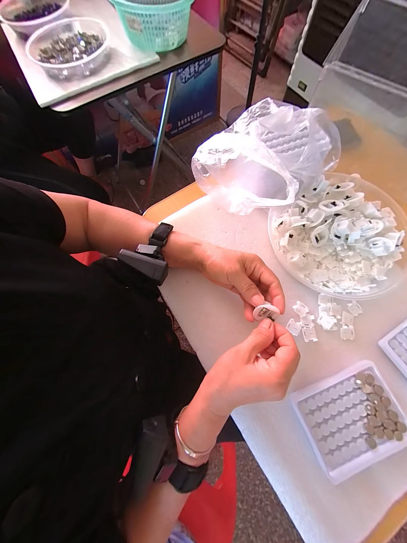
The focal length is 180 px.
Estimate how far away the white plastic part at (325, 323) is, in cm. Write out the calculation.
Endpoints: (316, 321), (337, 321)
Physical span ≈ 3.2 cm
Span in pixels = 337 - 316 = 21 px
Depth = focal length × physical span / span in pixels = 180 × 3.2 / 21 = 27.4 cm
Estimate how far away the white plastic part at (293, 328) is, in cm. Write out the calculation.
Endpoints: (287, 324), (300, 331)
Physical span ≈ 2.5 cm
Span in pixels = √((300 - 287)² + (331 - 324)²) = 15 px
Depth = focal length × physical span / span in pixels = 180 × 2.5 / 15 = 30.0 cm
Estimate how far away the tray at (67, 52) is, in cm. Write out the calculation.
Endpoints: (25, 48), (110, 48)
Physical span ≈ 25.5 cm
Span in pixels = 110 - 25 = 85 px
Depth = focal length × physical span / span in pixels = 180 × 25.5 / 85 = 54.0 cm
